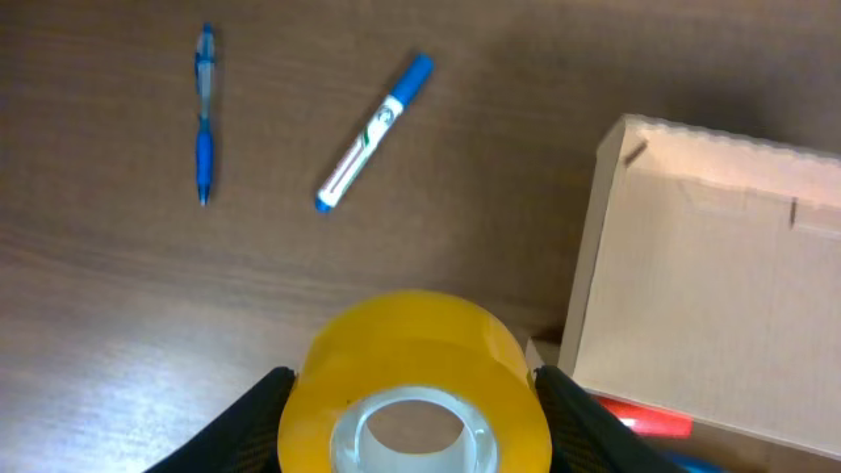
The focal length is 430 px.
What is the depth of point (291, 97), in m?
0.34
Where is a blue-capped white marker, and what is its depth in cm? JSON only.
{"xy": [413, 79], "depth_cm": 31.6}
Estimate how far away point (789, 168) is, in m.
0.23
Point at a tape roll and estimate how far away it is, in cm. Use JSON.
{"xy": [415, 347], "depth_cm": 7.3}
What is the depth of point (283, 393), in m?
0.08
